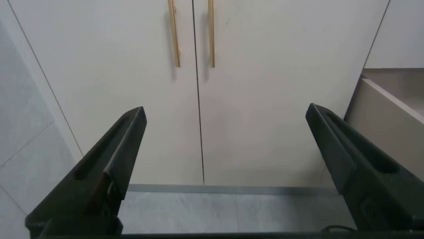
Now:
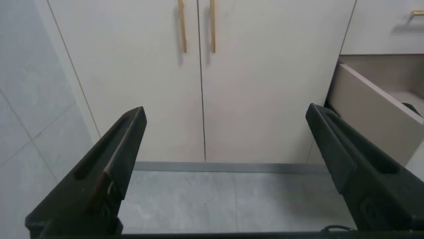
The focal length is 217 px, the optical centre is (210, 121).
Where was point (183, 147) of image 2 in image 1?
[179, 169]
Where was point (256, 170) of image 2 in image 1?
[260, 192]
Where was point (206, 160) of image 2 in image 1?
[204, 183]
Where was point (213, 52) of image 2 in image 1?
[212, 66]
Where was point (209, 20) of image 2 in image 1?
[207, 28]
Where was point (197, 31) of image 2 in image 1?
[192, 41]
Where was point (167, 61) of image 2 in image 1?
[157, 75]
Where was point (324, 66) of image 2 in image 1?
[344, 81]
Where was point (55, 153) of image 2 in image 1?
[26, 184]
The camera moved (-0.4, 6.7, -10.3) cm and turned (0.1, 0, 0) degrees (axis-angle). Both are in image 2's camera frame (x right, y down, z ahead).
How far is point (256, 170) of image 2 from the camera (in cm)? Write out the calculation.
In image 1: (260, 192)
Lens distortion: small
Corrected for the turn = (260, 192) rotated by (-0.1, 0, 0) degrees = (260, 192)
Parallax in y = 192 − 170 = 22 px
Pixels from centre = 192 − 121 = 71 px
Depth = (focal length × move down − pixels from centre × move ahead) ÷ parallax = (217 × 6.7 − 71 × (-10.3)) ÷ 22 = (1453.9 − (-731.3)) ÷ 22 = 2185.2 ÷ 22 = 99.3 cm
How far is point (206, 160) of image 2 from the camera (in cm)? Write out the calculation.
In image 1: (204, 183)
Lens distortion: small
Corrected for the turn = (204, 183) rotated by (-0.1, 0, 0) degrees = (204, 183)
Parallax in y = 183 − 160 = 23 px
Pixels from centre = 183 − 121 = 62 px
Depth = (focal length × move down − pixels from centre × move ahead) ÷ parallax = (217 × 6.7 − 62 × (-10.3)) ÷ 23 = (1453.9 − (-638.6)) ÷ 23 = 2092.5 ÷ 23 = 91.0 cm
